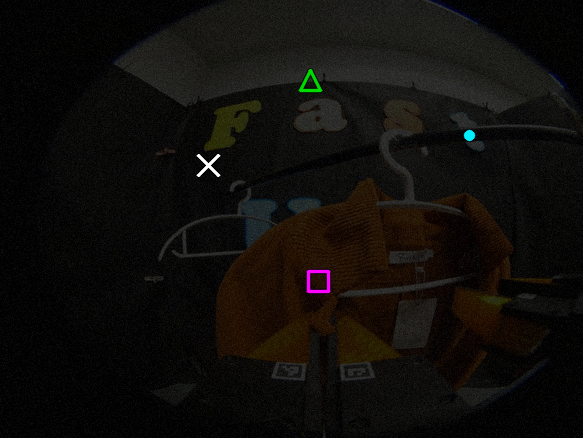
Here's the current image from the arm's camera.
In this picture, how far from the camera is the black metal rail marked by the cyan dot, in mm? The black metal rail marked by the cyan dot appears at a camera distance of 110 millimeters.
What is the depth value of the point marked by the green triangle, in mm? The depth of the point marked by the green triangle is 825 millimeters.
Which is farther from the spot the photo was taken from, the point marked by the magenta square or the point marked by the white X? Between the point marked by the magenta square and the point marked by the white X, the object deeper in the scene is the point marked by the white X.
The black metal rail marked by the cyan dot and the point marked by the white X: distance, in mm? The real-world distance between the black metal rail marked by the cyan dot and the point marked by the white X is approximately 970 millimeters.
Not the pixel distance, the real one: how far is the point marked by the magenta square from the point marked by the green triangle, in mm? The straight-line distance between the point marked by the magenta square and the point marked by the green triangle is 1164 millimeters.
